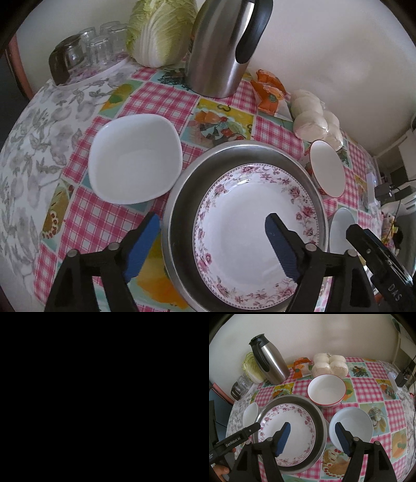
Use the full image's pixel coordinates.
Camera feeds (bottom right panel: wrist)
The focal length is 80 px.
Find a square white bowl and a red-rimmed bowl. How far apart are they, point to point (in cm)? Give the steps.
Square white bowl: at (250, 413), depth ≈ 28.5 cm
Red-rimmed bowl: at (326, 390), depth ≈ 27.0 cm
Gap across the image ≈ 35.0 cm
Depth gap = 28.5 − 27.0 = 1.5 cm
Total distance = √(gap across the image² + depth gap²) = √(35.0² + 1.5²) = 35.0 cm
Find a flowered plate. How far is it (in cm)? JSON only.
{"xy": [298, 417], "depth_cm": 22.7}
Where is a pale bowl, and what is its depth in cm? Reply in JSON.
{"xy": [355, 424], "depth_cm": 18.9}
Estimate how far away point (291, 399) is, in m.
0.239
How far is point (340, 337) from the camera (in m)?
0.305
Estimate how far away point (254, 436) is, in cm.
19.0
